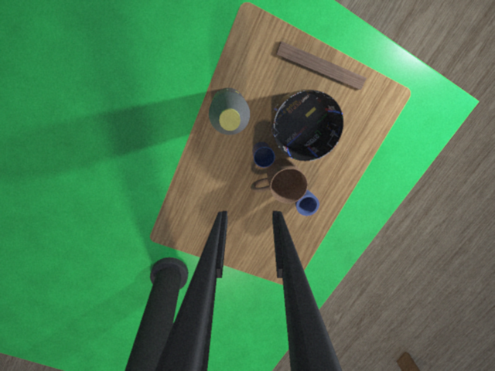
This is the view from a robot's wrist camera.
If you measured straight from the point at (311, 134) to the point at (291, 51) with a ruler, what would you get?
169 millimeters
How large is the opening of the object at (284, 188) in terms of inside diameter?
73 millimeters
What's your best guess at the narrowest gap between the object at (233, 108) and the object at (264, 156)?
64 millimeters
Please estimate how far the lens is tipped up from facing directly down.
22 deg
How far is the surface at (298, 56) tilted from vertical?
90 deg
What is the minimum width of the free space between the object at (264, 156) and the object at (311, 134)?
15 millimeters
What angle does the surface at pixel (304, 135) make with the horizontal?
0 deg
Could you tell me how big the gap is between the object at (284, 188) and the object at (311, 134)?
18 millimeters
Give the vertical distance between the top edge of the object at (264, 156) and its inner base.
43 millimeters
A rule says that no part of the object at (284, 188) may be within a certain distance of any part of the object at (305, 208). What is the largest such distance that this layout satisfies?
5 millimeters
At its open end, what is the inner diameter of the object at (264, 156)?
40 millimeters
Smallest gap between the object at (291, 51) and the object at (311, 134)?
39 millimeters
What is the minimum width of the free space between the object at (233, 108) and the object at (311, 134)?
51 millimeters
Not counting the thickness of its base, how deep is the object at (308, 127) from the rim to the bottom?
76 millimeters
